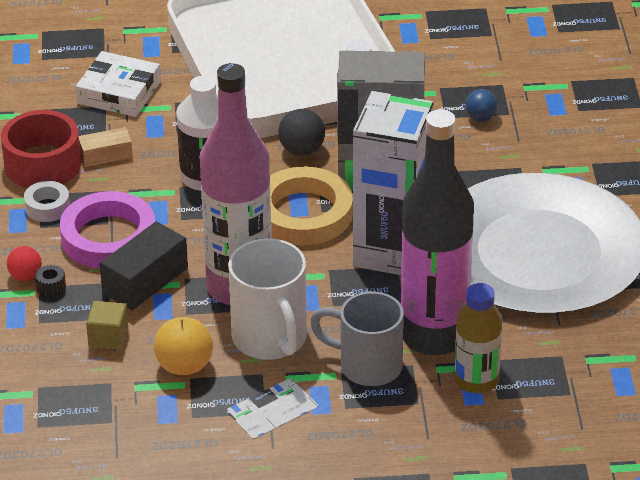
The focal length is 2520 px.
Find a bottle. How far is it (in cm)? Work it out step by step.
Pixel: (478, 341)
Opposite edges: (456, 337), (500, 338)
Apparent span = √((500 − 456)² + (338 − 337)²) = 44 px
Physical span ≈ 4.7 cm
Distance from the camera = focal length × physical span ÷ apparent span = 2520 × 4.7 ÷ 44 = 269.2 cm
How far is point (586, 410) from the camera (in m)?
2.706
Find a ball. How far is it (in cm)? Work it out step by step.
Pixel: (23, 263)
Opposite edges: (14, 277), (32, 248)
Apparent span = √((32 − 14)² + (277 − 248)²) = 34 px
Physical span ≈ 4.0 cm
Distance from the camera = focal length × physical span ÷ apparent span = 2520 × 4.0 ÷ 34 = 296.5 cm
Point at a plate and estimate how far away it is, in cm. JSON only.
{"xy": [552, 242], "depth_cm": 291.0}
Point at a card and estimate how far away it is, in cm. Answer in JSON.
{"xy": [272, 408], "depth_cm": 271.2}
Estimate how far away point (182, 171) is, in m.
2.995
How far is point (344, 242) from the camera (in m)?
2.920
